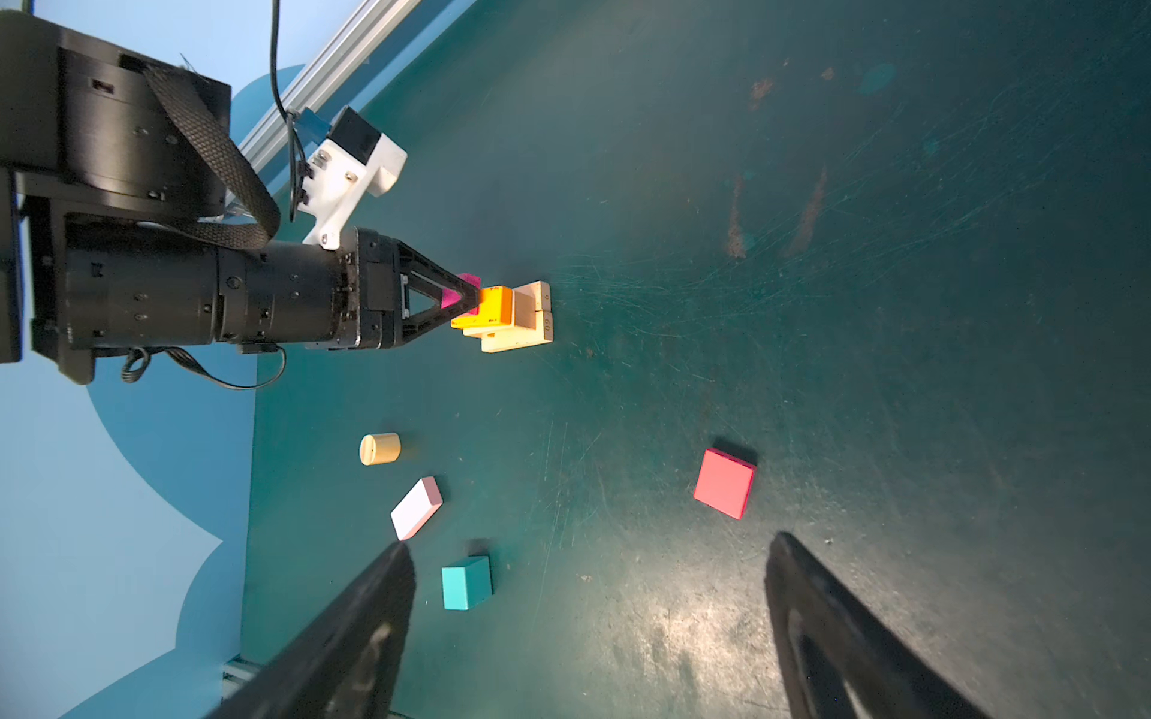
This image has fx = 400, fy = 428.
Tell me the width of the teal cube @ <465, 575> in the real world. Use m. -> 0.040 m.
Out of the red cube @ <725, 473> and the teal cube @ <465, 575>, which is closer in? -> The red cube.
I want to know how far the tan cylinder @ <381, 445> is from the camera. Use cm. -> 43.8 cm.
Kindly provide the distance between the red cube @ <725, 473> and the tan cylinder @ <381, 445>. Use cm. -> 35.9 cm.
